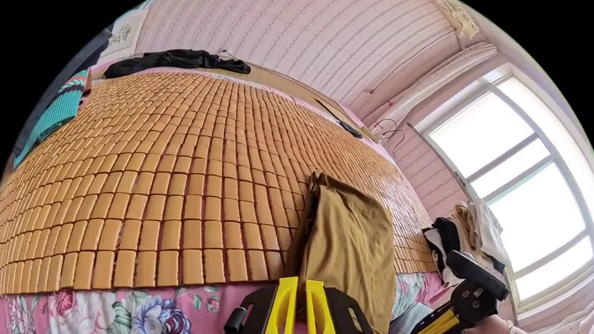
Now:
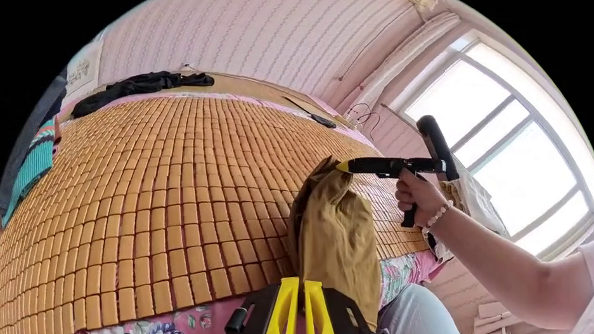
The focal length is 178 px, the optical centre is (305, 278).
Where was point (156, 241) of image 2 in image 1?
[172, 206]
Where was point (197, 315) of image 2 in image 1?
[204, 296]
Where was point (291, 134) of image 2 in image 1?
[321, 135]
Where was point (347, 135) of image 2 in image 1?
[371, 148]
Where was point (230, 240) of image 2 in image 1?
[253, 222]
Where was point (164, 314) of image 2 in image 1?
[166, 288]
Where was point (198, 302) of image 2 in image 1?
[209, 281]
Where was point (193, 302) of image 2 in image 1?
[202, 280]
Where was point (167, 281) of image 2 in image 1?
[177, 251]
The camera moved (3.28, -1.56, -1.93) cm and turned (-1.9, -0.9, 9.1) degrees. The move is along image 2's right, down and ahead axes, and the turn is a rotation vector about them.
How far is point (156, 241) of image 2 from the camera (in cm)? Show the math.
In image 1: (172, 206)
Lens distortion: too large to triangulate
Depth ≈ 19.5 cm
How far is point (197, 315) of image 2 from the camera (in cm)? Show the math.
In image 1: (204, 296)
Lens distortion: too large to triangulate
Depth ≈ 19.4 cm
